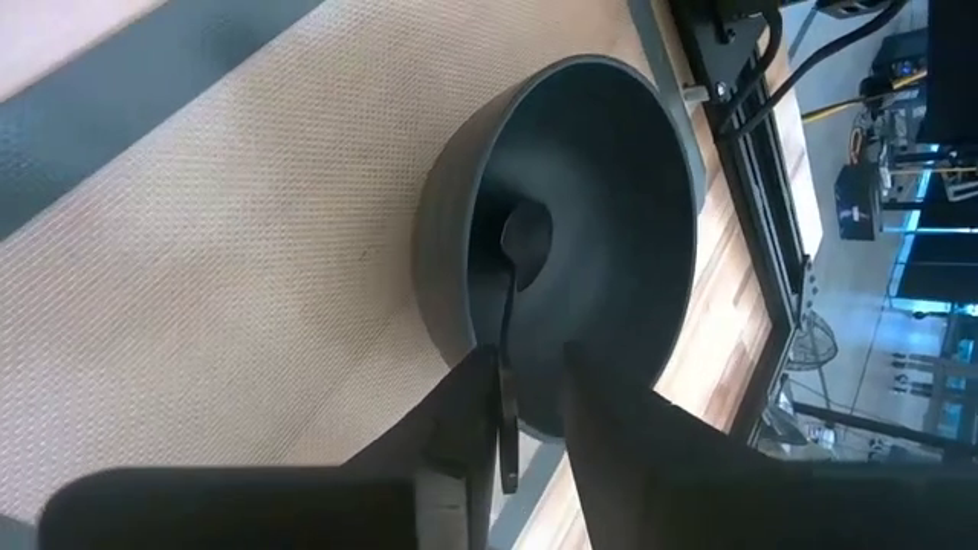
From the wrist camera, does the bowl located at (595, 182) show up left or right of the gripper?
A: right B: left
A
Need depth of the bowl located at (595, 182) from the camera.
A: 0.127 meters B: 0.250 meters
B
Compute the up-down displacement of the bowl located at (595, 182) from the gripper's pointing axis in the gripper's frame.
Up by 0.013 meters.
